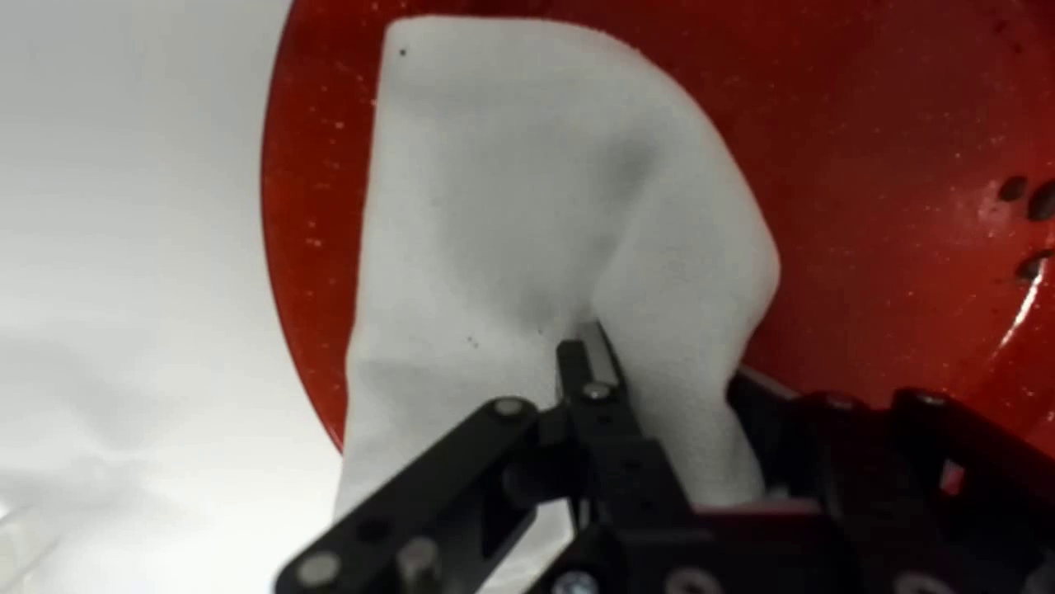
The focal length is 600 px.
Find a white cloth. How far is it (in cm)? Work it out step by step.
Position in the image: (562, 211)
Opposite edges: (360, 261), (773, 289)
Size in the image = √((773 - 360)² + (289 - 261)²) = 414 px
Physical size ≈ 10.7 cm
Distance = focal length × physical size / size in the image = 600 × 10.7 / 414 = 15.5 cm
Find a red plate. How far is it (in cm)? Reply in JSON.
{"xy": [877, 101], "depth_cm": 16.7}
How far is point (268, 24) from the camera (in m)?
0.18
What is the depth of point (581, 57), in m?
0.15
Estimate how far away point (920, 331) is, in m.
0.19
